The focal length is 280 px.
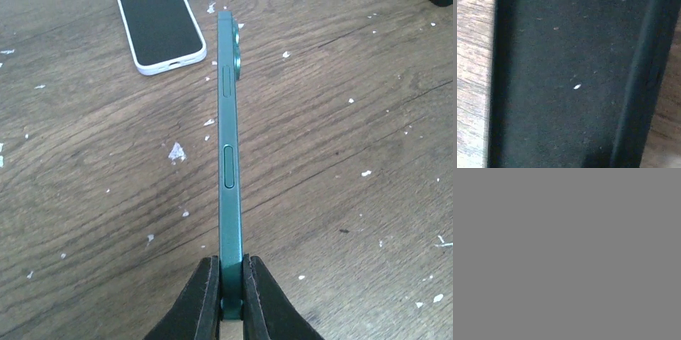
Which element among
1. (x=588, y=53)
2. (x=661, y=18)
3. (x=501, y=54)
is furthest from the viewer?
(x=501, y=54)

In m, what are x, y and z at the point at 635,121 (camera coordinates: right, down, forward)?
(0.022, 0.013, 0.092)

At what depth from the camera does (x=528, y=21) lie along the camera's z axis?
11.7 centimetres

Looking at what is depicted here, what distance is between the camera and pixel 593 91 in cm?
10.7

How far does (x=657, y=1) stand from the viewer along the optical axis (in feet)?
0.276

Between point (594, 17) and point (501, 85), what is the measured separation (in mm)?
56

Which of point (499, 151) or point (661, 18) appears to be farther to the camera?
point (499, 151)

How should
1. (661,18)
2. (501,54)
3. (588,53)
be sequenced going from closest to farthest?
(661,18) < (588,53) < (501,54)

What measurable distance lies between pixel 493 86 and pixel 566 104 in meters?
0.038

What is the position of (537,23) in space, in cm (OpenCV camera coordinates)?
(-1.2, -2.4, 11.5)

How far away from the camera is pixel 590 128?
11.0cm

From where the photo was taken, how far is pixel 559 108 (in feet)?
0.385

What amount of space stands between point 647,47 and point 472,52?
0.090m

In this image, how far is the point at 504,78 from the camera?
0.130 m

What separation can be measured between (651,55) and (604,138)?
0.124 feet

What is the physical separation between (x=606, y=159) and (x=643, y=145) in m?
0.019

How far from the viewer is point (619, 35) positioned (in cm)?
9.7

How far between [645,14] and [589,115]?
44 millimetres

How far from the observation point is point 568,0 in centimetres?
10.5

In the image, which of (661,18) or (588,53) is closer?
(661,18)

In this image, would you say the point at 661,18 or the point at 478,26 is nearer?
the point at 661,18

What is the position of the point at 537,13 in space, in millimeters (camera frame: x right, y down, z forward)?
(-12, -28, 114)

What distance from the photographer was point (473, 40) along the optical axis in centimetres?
13.9
